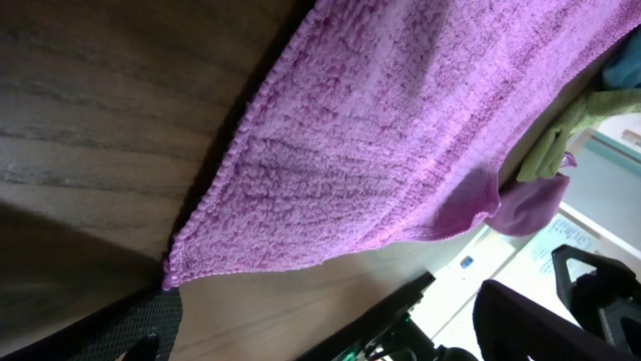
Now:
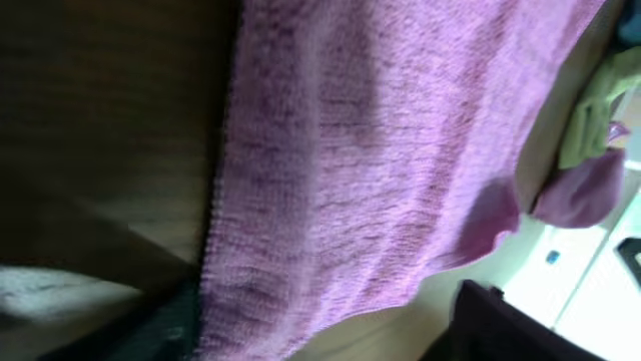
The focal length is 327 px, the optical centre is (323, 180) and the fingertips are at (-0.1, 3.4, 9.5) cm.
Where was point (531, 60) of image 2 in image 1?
[553, 69]
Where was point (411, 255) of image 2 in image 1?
[410, 209]
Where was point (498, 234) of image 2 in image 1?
[477, 214]
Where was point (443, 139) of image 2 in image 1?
[476, 110]
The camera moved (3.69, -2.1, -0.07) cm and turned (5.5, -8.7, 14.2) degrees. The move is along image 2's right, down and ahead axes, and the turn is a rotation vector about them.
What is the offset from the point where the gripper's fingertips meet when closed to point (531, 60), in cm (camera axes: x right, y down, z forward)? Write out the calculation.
Same point in image 1: (553, 69)
Lens distortion: small
With the camera's turn undone = (553, 69) rotated by (-5.5, 8.7, -14.2) degrees = (590, 29)
Parallax in x = 590 - 531 = 59 px
Pixels from centre = 590 - 323 = 267 px
Depth = (focal length · move right - pixels from centre · move ahead) / parallax = (327 · 3.69 - 267 · (-0.07)) / 59 = (1206.63 - (-18.69)) / 59 = 1225.32 / 59 = 20.8 cm
Right of the camera ≈ 13.5 cm
Down from the camera ≈ -7.7 cm
From the fingertips = (right, down, depth) - fingertips = (13.5, -7.7, 20.8) - (-0.1, 3.4, 9.5) = (13.6, -11.1, 11.3) cm
Would closing now pinch that exact spot? no
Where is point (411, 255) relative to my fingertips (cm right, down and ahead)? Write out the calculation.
Same point in image 1: (410, 209)
Lens distortion: small
With the camera's turn undone = (410, 209) rotated by (-5.5, 8.7, -14.2) degrees = (476, 213)
Parallax in x = 476 - 411 = 65 px
Pixels from centre = 476 - 323 = 153 px
Depth = (focal length · move right - pixels from centre · move ahead) / parallax = (327 · 3.69 - 153 · (-0.07)) / 65 = (1206.63 - (-10.71)) / 65 = 1217.34 / 65 = 18.7 cm
Right of the camera = (x - centre x) · depth / focal length = (411 - 323) · 18.7 / 327 = 5.0 cm
Down from the camera = (y - centre y) · depth / focal length = (255 - 180) · 18.7 / 327 = 4.3 cm
From the fingertips = (right, down, depth) - fingertips = (5.0, 4.3, 18.7) - (-0.1, 3.4, 9.5) = (5.1, 0.9, 9.2) cm
Would closing now pinch that exact spot? no
